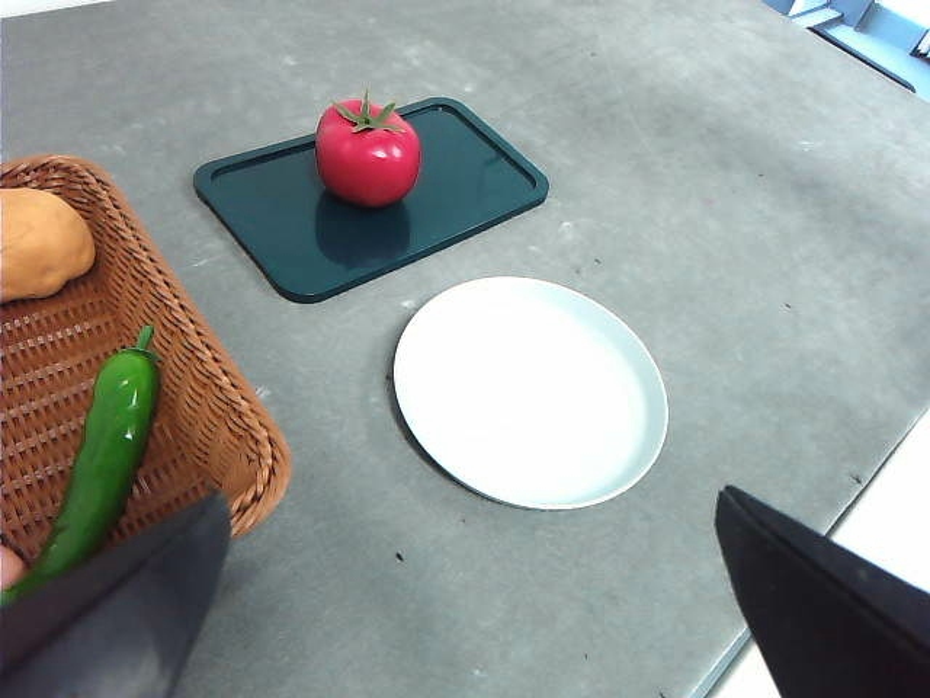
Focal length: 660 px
> Quick one: depth of the basket located at (189,393)?
The depth is 366 millimeters.
> Find any fruit and give the pixel.
(41,242)
> To grasp the tomato, what opening width is needed?
Looks like 80 millimeters.
> Point to the green pepper, then give the depth in mm.
(103,458), 336 millimeters
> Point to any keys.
I can't find the keys in this picture.
